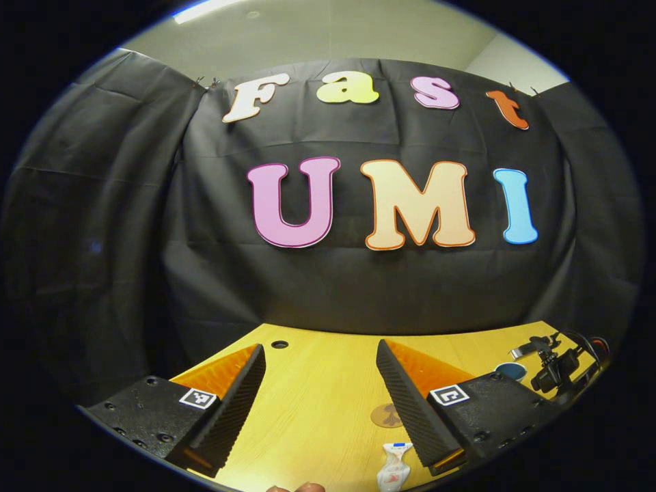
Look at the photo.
Operator: For this image, determine the depth of point [458, 266]. (in inches) Leave out the unit.
Robot: 22.8
Operator: How far back from the lens is point [469, 216], in inches? Leave out the unit.
Robot: 22.3
Operator: From the camera's point of view, is point [135, 214] more than 9 inches away?
Robot: yes
Operator: Please tell me the depth of point [436, 279] as seen from the camera. (in inches) Leave out the unit.
Robot: 23.5
Operator: How far is point [292, 106] from point [469, 216], in inches? Leave out the unit.
Robot: 29.8
Operator: Along the viewing direction, how far away is point [195, 165], in inches? Leave out the unit.
Robot: 27.8
Operator: Determine whether point [165, 343] is located at a distance greater than 50 inches from the camera.
Robot: no
Operator: Point [292, 106] is how far from the camera, in inches? Leave out the unit.
Robot: 26.2
